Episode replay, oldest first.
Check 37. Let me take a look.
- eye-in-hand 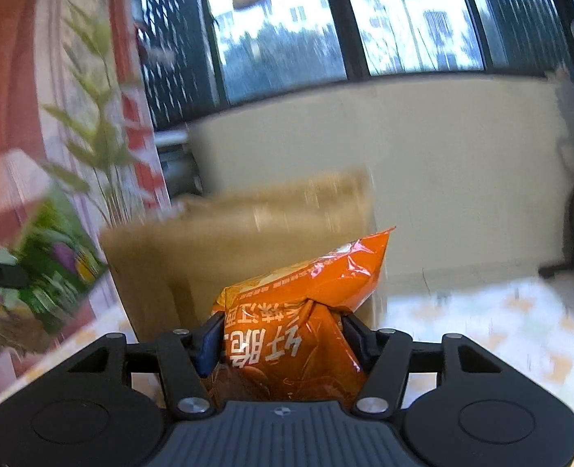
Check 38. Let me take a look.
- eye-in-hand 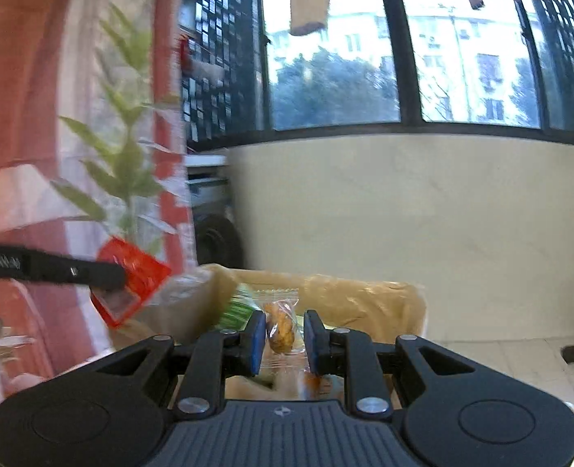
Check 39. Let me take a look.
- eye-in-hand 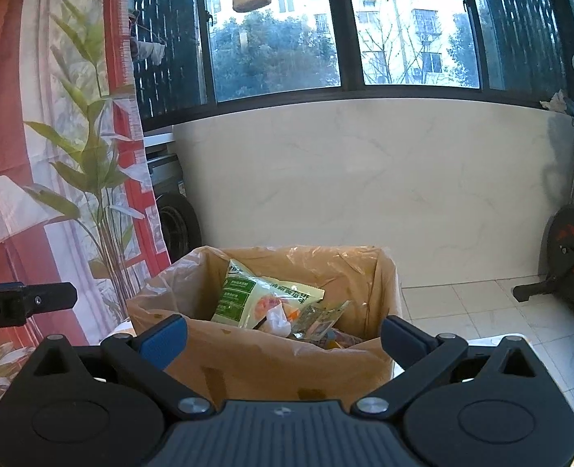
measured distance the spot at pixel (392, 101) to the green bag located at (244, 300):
122 cm
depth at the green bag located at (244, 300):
40 cm
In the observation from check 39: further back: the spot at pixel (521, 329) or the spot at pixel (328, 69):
the spot at pixel (328, 69)
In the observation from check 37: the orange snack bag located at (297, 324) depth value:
11 cm
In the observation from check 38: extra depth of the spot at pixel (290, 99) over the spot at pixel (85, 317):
94 cm
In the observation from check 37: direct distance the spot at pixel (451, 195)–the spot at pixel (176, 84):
165 cm
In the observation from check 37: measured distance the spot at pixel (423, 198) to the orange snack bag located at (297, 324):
142 cm
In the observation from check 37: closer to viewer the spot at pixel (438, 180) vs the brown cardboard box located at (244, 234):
the brown cardboard box located at (244, 234)
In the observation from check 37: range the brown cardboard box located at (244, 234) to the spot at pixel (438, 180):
133 cm
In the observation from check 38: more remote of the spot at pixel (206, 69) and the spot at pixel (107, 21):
the spot at pixel (206, 69)
